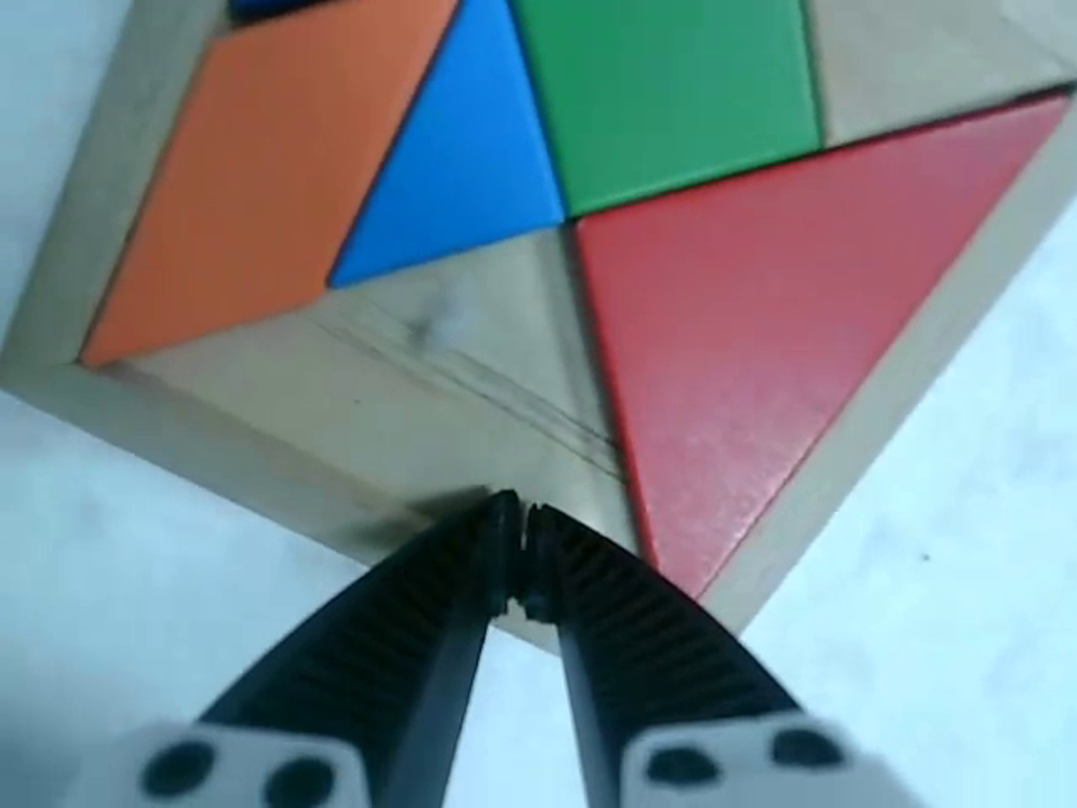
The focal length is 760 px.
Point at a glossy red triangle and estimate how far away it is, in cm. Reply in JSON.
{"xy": [791, 322], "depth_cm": 13.1}
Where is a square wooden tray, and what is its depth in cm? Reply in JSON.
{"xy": [221, 441], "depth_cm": 13.5}
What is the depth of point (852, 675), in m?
0.160
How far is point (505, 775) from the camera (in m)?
0.162
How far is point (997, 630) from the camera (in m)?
0.157
